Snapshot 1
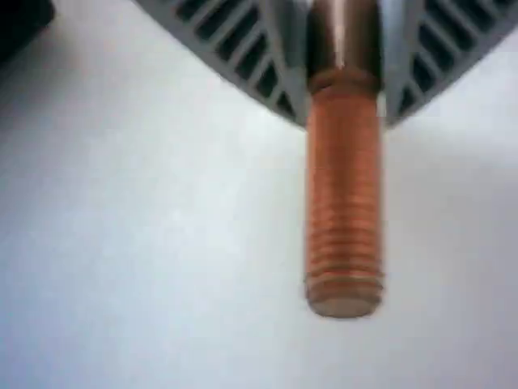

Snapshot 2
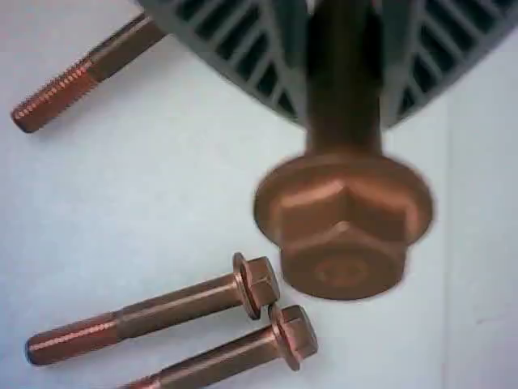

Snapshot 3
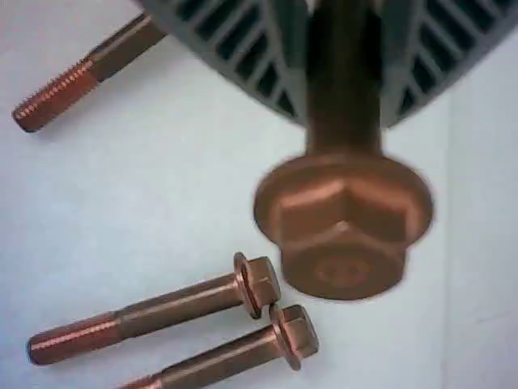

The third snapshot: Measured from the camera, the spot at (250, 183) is 26.9 centimetres away.
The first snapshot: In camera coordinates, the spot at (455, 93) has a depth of 15.1 centimetres.
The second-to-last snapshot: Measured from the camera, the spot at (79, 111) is 27.6 centimetres away.
